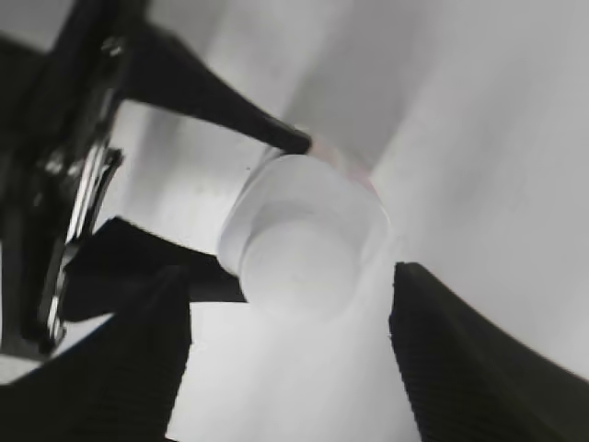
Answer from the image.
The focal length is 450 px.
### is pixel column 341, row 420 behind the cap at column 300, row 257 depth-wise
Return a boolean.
True

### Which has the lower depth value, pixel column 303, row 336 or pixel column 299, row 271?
pixel column 299, row 271

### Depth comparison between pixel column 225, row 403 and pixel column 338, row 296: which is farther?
pixel column 225, row 403

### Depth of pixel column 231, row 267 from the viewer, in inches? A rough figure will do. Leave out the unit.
7

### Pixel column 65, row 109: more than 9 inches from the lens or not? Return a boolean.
False

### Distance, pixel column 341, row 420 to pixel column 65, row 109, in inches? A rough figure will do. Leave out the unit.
11

